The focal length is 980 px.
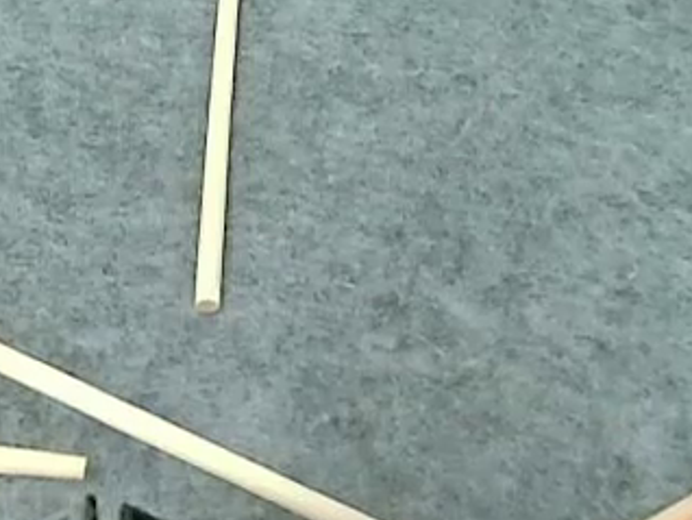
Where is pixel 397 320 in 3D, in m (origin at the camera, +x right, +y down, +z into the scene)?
(0.012, 0.014, 0.229)

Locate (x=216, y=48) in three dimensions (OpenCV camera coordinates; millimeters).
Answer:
(-34, -56, 265)

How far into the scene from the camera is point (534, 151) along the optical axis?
27.3 cm

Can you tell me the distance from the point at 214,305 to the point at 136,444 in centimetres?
3.9

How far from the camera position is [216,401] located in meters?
0.203

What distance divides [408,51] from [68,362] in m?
0.137

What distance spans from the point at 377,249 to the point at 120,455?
8.3cm

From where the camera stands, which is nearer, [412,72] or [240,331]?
[240,331]

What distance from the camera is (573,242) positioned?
0.256 metres

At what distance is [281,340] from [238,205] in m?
0.038

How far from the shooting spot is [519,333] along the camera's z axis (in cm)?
23.5

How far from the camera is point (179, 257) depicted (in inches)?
8.77

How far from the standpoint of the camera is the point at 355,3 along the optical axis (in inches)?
11.47

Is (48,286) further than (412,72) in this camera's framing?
No

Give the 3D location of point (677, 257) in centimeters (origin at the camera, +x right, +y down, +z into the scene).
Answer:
(8.2, 0.0, 26.2)

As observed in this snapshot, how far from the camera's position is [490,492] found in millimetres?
208

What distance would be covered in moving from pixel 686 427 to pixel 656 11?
0.470 ft

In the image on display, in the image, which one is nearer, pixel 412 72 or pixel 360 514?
pixel 360 514

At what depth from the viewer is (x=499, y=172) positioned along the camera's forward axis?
26.4cm

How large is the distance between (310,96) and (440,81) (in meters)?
0.038

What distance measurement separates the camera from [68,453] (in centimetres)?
18.8
